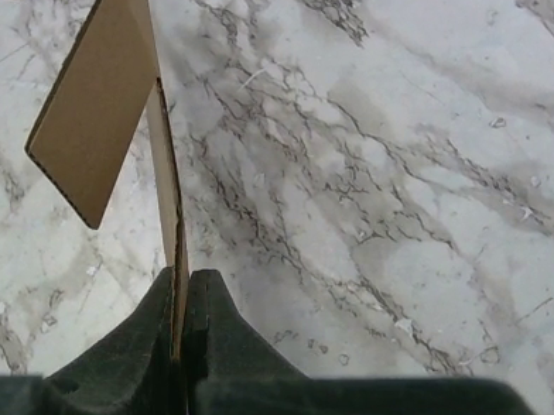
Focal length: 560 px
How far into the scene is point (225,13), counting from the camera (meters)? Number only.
0.418
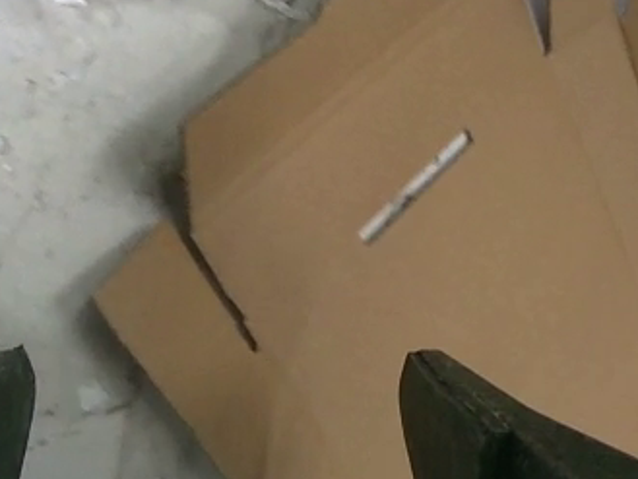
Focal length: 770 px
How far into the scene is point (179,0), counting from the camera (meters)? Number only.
0.168
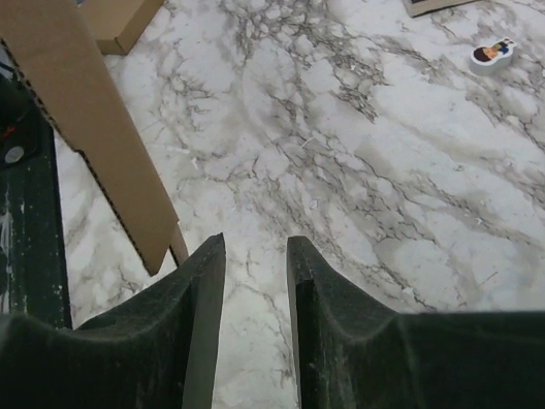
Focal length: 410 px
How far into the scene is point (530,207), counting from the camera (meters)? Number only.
0.356
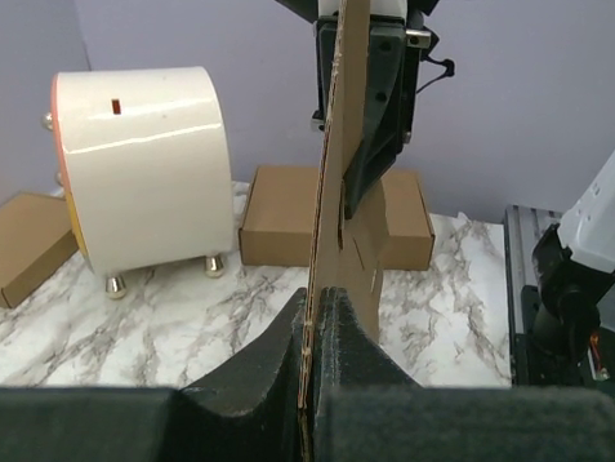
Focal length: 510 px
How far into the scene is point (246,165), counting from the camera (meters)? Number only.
0.943
